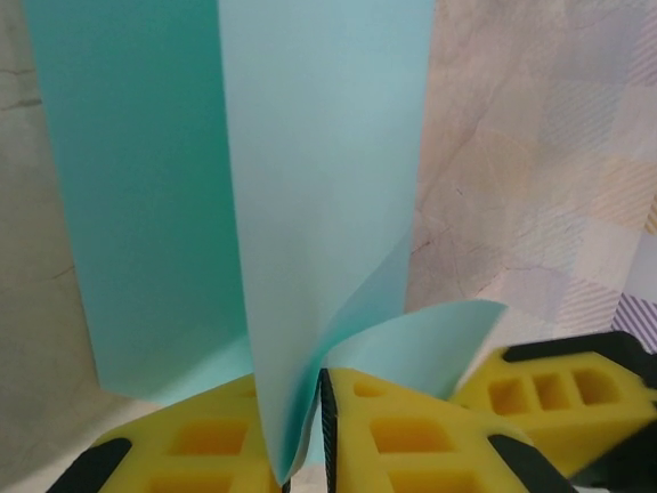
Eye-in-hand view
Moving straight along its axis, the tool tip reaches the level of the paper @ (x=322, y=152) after 0.030 m.
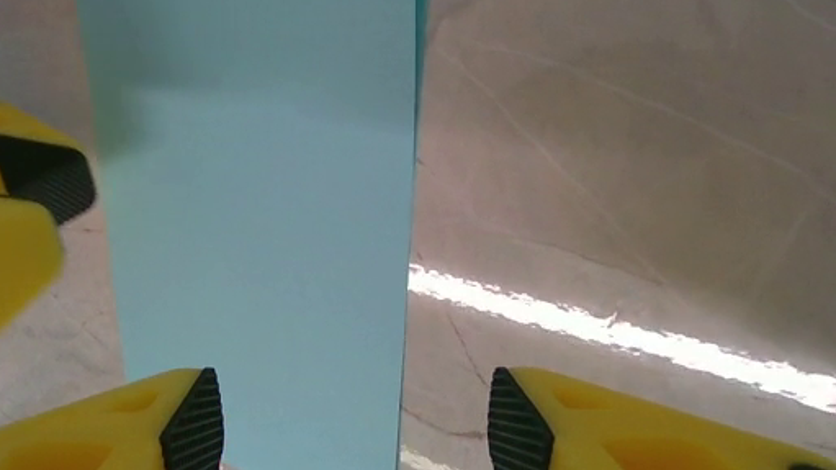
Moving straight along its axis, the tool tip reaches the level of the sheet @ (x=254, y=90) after 0.065 m.
